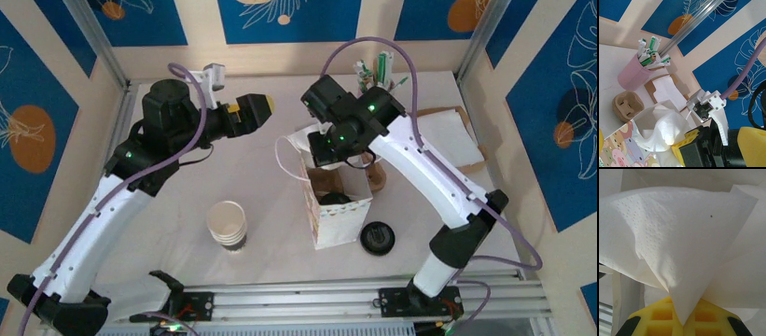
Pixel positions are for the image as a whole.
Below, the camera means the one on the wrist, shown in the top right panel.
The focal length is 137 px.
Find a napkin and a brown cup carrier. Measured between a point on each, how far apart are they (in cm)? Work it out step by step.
Napkin: at (668, 128), depth: about 23.5 cm
Brown cup carrier: at (627, 105), depth: about 52.5 cm
Offset in the image plane: about 15.4 cm
Depth offset = 52.5 - 23.5 = 29.0 cm
Straight-line distance = sqrt(offset in the image plane^2 + depth offset^2) = sqrt(15.4^2 + 29.0^2) = 32.8 cm
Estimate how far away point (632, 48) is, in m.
0.785
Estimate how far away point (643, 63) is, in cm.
48.7
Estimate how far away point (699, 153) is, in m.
0.201
